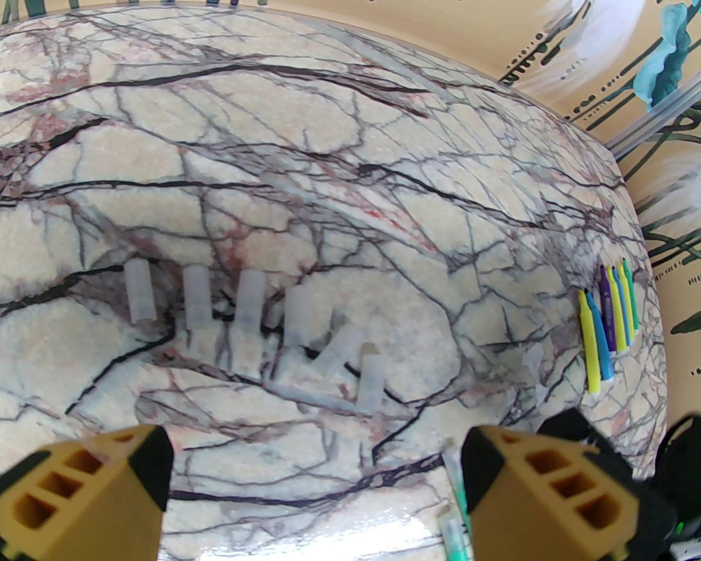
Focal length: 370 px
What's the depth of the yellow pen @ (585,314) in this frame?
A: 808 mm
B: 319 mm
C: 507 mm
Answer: B
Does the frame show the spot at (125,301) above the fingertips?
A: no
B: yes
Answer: B
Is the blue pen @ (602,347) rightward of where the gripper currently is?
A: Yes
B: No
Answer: A
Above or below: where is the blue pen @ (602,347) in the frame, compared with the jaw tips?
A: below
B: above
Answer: B
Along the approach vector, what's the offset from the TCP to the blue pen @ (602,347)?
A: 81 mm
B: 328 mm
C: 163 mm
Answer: C
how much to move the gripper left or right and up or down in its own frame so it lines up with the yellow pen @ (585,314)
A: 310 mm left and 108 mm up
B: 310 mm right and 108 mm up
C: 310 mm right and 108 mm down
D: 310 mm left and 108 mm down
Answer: C
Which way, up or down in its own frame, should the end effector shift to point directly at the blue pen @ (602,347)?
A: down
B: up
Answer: A
